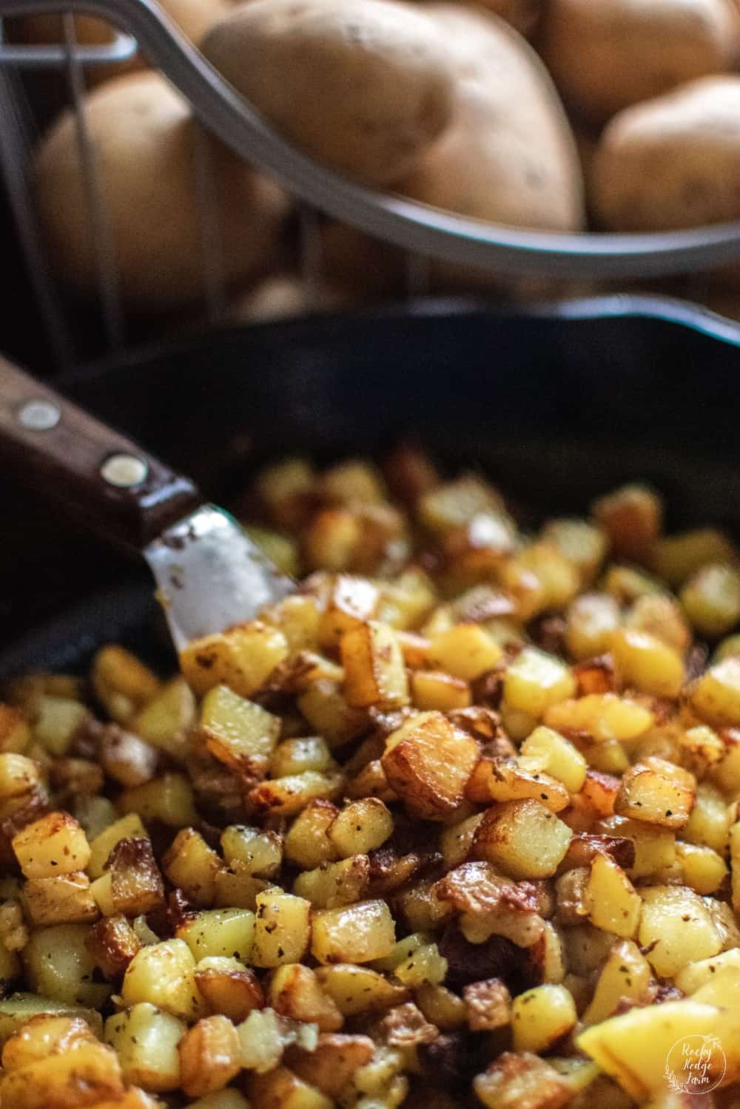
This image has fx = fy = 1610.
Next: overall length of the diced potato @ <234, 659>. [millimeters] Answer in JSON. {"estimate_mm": 21}
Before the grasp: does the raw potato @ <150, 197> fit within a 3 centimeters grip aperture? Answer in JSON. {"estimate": false}
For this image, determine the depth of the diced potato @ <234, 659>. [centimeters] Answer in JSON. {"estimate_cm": 31.8}
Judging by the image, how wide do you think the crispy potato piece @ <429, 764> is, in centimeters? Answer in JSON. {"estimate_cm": 1.7}
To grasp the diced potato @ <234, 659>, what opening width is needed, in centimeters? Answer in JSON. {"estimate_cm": 1.3}
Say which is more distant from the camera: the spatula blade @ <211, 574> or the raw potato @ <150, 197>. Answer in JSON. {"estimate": "raw potato"}
